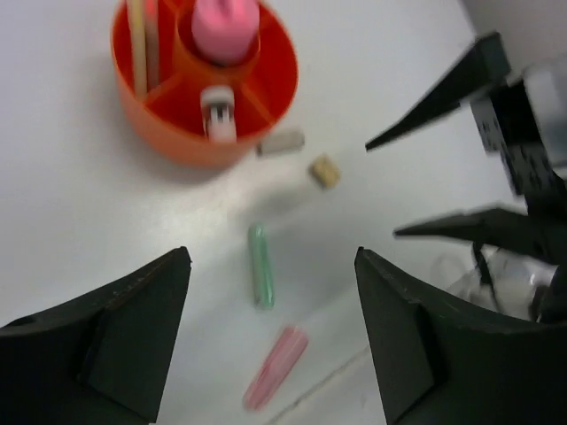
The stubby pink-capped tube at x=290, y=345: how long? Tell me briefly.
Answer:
Somewhere around 3.4 in.
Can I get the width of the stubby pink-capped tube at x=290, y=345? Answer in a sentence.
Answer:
That'd be about 1.0 in.
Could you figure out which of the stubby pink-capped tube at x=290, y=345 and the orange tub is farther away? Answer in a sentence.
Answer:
The stubby pink-capped tube is the farther one.
